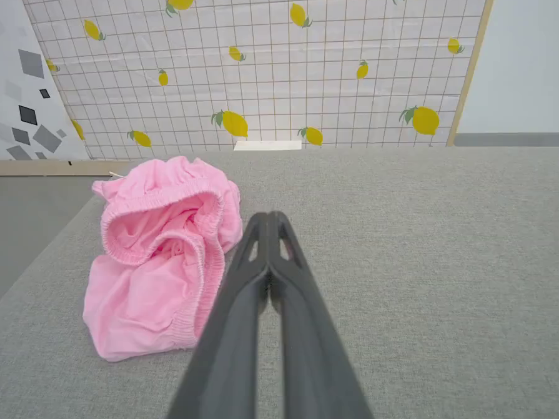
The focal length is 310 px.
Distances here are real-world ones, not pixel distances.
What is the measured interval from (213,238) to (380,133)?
0.85 m

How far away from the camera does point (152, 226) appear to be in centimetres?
25.7

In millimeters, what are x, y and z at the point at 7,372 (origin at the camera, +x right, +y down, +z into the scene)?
(-224, 135, 231)

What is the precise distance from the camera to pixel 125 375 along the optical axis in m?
0.22

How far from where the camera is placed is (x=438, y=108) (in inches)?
36.07

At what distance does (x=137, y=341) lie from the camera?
228 mm

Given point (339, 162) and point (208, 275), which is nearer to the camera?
point (208, 275)

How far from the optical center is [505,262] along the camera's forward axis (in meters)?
0.29

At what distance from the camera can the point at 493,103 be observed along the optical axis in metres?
1.08

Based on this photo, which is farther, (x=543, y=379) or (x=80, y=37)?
(x=80, y=37)

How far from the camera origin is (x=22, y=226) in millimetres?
945

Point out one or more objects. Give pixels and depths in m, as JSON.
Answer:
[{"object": "garment", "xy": [158, 261], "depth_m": 0.252}]

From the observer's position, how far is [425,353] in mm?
229

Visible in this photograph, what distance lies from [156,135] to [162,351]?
0.92 m

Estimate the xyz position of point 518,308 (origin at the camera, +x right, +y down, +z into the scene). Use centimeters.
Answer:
(18.8, 7.8, 25.2)

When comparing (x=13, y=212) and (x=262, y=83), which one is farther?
(x=13, y=212)

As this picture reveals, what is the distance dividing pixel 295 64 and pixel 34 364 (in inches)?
33.97

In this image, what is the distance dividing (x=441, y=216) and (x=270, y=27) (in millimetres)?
708
